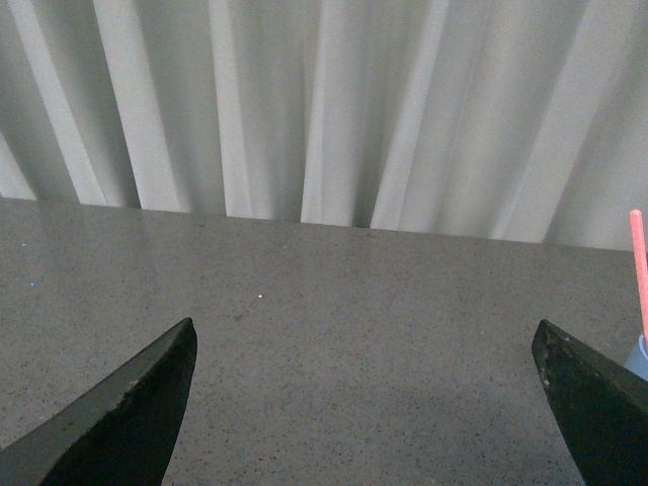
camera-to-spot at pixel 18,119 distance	67.3 centimetres.
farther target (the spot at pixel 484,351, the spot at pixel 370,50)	The spot at pixel 370,50.
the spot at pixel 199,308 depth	49.7 centimetres.
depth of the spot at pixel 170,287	53.2 centimetres.
